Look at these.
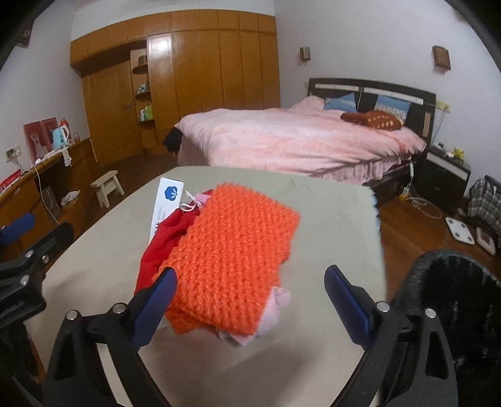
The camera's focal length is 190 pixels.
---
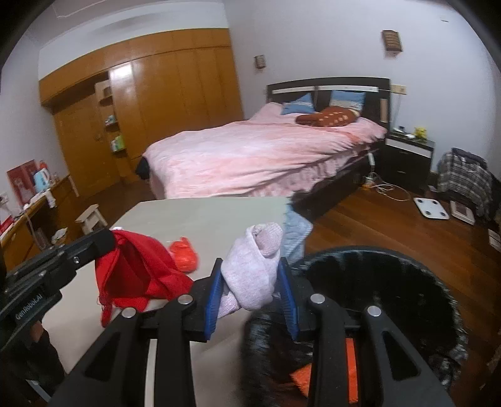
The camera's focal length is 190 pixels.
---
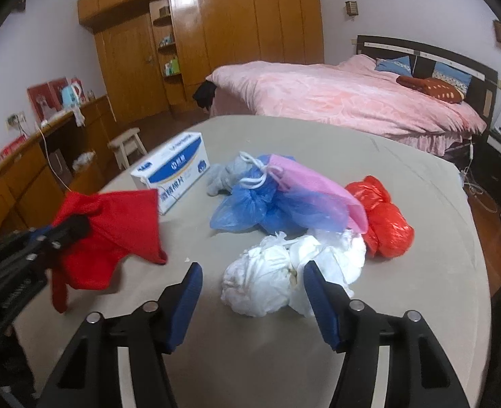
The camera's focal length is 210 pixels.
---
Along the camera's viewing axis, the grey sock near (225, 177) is 22 cm out.
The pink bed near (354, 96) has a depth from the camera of 57 cm.
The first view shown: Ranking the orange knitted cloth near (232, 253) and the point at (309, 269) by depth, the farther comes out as the point at (309, 269).
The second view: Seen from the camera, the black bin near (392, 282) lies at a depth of 26 cm.
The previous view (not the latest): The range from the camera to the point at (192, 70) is 258 cm.
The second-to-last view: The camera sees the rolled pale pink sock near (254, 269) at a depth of 10 cm.
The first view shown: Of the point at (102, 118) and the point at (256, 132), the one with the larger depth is the point at (102, 118).
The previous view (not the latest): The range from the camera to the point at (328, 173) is 115 cm.
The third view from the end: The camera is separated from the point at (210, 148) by 72 cm.
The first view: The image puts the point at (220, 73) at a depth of 255 cm.
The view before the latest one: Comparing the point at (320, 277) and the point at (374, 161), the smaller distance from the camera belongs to the point at (320, 277).
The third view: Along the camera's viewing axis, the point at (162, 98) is 294 cm out.
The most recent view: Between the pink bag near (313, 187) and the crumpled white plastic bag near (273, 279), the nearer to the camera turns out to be the crumpled white plastic bag.
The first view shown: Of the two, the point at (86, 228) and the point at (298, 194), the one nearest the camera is the point at (298, 194).
